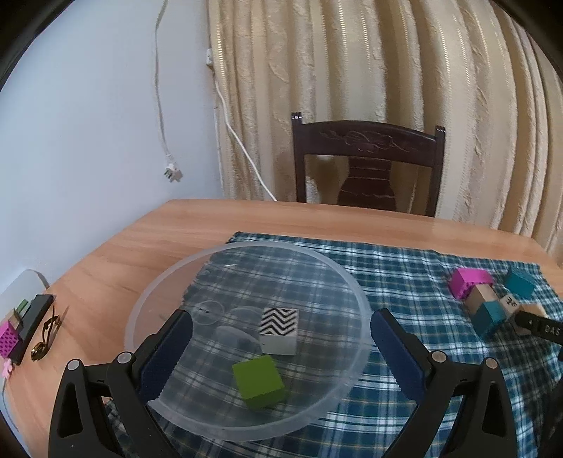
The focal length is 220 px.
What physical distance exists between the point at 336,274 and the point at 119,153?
0.570 metres

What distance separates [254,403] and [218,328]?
0.092 meters

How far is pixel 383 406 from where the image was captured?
11.8 centimetres

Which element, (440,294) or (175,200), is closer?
(440,294)

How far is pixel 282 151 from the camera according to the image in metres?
0.709

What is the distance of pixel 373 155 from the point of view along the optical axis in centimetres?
45.7

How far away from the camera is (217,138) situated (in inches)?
30.03

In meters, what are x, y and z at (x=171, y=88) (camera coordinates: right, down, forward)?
(-0.352, -0.503, 0.478)

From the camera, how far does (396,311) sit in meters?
0.200

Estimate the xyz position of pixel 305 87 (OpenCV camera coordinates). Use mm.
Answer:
(65, -459, 496)

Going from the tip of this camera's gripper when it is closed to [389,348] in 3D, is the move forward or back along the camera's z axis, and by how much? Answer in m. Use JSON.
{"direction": "back", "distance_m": 0.049}

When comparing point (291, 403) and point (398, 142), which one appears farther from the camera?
point (398, 142)

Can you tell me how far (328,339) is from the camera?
0.182 m

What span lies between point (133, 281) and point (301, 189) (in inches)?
17.12

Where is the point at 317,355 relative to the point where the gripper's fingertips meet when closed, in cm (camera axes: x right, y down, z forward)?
(3.0, 5.7, 3.8)

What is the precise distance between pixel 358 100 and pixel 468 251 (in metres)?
0.485

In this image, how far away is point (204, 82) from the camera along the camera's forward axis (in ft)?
1.987

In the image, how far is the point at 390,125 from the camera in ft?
1.358

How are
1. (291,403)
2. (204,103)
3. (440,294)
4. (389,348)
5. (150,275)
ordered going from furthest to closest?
(204,103) → (150,275) → (440,294) → (291,403) → (389,348)

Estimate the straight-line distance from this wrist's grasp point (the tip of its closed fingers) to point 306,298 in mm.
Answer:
104

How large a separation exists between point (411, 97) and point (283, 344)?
2.171 ft

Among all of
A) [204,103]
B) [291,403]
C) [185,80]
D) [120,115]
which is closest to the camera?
[291,403]

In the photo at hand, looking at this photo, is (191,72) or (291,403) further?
(191,72)

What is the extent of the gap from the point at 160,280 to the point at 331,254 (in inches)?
8.78

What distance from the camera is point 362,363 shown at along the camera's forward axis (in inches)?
4.93

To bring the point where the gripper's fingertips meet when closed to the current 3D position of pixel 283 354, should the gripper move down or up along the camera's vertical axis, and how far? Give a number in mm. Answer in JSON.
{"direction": "down", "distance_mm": 55}

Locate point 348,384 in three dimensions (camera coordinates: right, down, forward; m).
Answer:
(0.041, 0.085, 0.112)
